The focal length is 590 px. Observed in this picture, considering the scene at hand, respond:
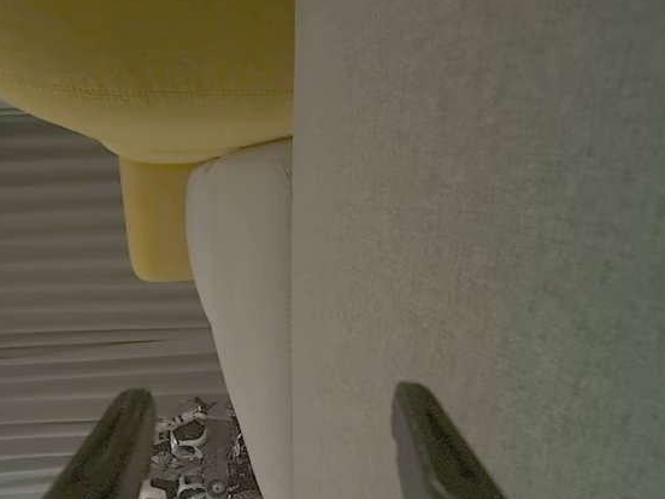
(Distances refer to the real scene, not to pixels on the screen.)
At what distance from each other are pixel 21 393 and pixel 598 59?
4177 millimetres

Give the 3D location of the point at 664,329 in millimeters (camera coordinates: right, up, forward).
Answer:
(66, -16, 124)

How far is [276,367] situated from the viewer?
712mm

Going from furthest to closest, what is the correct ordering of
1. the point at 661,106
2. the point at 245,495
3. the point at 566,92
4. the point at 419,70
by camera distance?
the point at 245,495 > the point at 419,70 > the point at 566,92 > the point at 661,106

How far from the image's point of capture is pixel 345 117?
0.958 feet

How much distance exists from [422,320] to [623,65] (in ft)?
0.336

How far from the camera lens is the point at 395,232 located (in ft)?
0.754

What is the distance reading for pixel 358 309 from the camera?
0.278 meters

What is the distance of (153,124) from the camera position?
2.038 ft

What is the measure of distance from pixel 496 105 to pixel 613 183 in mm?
48

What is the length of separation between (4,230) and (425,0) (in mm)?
3866

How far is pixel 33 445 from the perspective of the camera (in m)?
3.670

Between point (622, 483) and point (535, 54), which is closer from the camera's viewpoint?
point (622, 483)

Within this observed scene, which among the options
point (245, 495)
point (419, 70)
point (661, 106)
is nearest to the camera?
point (661, 106)

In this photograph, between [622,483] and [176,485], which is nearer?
[622,483]

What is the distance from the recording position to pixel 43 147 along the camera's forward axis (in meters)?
3.500

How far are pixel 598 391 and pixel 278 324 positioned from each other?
577 millimetres

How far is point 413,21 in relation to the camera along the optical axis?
8.64 inches

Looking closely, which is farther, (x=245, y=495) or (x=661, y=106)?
(x=245, y=495)

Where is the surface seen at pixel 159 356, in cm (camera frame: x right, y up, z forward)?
(-114.7, -69.8, 380.5)

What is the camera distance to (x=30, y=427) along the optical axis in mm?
3656

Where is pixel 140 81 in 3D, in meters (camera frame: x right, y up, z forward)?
(-0.175, 0.151, 0.558)

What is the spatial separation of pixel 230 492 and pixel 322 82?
3.408 metres
